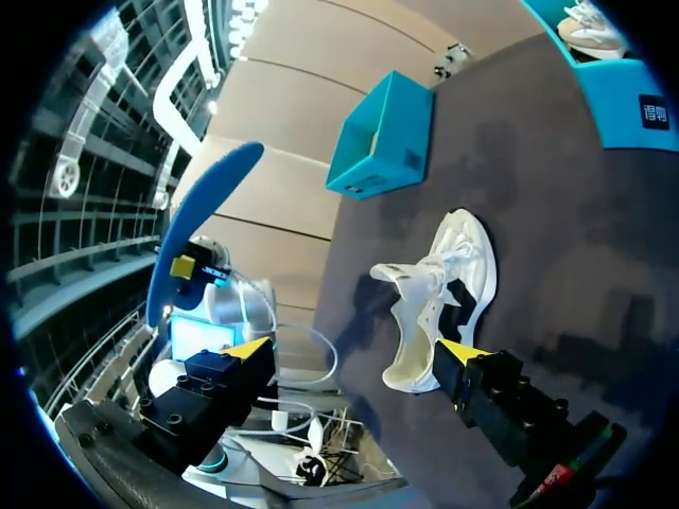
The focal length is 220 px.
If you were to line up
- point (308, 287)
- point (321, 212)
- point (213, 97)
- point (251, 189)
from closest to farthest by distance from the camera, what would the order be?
1. point (251, 189)
2. point (321, 212)
3. point (308, 287)
4. point (213, 97)

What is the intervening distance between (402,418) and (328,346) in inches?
18.78

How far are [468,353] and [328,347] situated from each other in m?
0.793

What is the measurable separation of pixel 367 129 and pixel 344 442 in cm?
264.8

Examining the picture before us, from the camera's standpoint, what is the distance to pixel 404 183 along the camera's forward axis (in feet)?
1.743

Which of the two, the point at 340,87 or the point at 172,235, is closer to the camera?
the point at 172,235

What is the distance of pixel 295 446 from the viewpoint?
2.175 meters

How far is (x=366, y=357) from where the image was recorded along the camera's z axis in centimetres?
55.8

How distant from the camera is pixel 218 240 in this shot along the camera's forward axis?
1502mm

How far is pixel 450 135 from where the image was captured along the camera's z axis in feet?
1.349

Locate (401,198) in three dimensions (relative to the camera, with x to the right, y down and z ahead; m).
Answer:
(0.124, -0.163, 0.560)

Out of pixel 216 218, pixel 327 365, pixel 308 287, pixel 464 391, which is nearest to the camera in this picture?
pixel 464 391

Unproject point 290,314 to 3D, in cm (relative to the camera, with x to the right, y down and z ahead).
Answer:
(-61.2, 51.0, 203.6)

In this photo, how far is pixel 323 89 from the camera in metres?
1.535

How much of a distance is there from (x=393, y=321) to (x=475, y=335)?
222mm

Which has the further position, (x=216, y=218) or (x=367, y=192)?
(x=216, y=218)

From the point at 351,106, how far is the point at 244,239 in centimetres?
150.2

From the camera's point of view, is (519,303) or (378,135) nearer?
(519,303)

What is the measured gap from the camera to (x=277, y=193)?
1.644 meters

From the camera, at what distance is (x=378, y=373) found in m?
0.494

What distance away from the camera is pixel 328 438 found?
2.031m

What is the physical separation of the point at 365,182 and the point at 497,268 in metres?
0.435

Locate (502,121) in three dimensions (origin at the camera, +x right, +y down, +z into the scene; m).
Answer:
(0.271, -0.256, 0.281)
